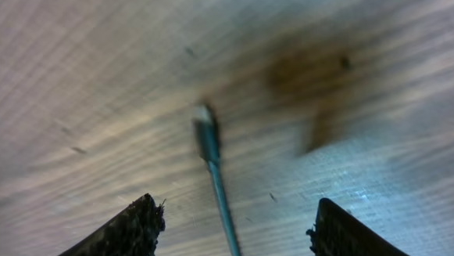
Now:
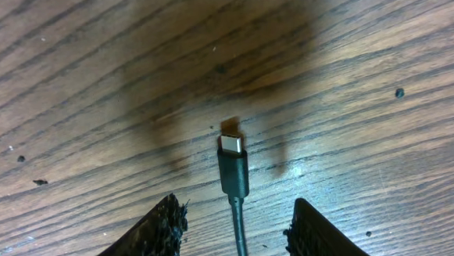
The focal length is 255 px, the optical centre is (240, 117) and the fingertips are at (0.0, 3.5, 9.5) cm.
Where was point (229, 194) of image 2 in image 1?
[204, 158]
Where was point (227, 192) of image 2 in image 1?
[202, 157]
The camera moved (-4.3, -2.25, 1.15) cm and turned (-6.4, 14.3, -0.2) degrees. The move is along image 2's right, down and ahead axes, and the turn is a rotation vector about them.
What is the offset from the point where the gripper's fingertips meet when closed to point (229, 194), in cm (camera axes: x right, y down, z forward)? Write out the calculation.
Match in image 1: (204, 158)
Lens distortion: small
Corrected for the turn = (204, 158) rotated by (6.4, -14.3, 0.2) degrees = (136, 131)
Parallax in x = 136 - 229 = -93 px
Pixels from centre = 136 - 240 = -104 px
Depth = (focal length * move right - pixels from centre * move ahead) / parallax = (255 * (-4.3) - (-104) * 1.15) / (-93) = (-1096.5 - (-119.6)) / (-93) = -976.9 / (-93) = 10.5 cm
Right of the camera = (x - centre x) * depth / focal length = (229 - 240) * 10.5 / 255 = -0.5 cm
Down from the camera = (y - centre y) * depth / focal length = (194 - 117) * 10.5 / 255 = 3.2 cm
From the fingertips = (right, down, depth) - fingertips = (-0.5, 3.2, 10.5) - (0.0, 3.5, 9.5) = (-0.5, -0.3, 1.0) cm
Between the fingers? maybe
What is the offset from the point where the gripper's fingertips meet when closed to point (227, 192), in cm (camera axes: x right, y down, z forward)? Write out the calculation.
Match in image 1: (202, 157)
Lens distortion: small
Corrected for the turn = (202, 157) rotated by (6.4, -14.3, 0.2) degrees = (134, 130)
Parallax in x = 134 - 227 = -93 px
Pixels from centre = 134 - 240 = -106 px
Depth = (focal length * move right - pixels from centre * move ahead) / parallax = (255 * (-4.3) - (-106) * 1.15) / (-93) = (-1096.5 - (-121.9)) / (-93) = -974.6 / (-93) = 10.5 cm
Right of the camera = (x - centre x) * depth / focal length = (227 - 240) * 10.5 / 255 = -0.5 cm
Down from the camera = (y - centre y) * depth / focal length = (192 - 117) * 10.5 / 255 = 3.1 cm
From the fingertips = (right, down, depth) - fingertips = (-0.5, 3.1, 10.5) - (0.0, 3.5, 9.5) = (-0.5, -0.4, 1.0) cm
Between the fingers? maybe
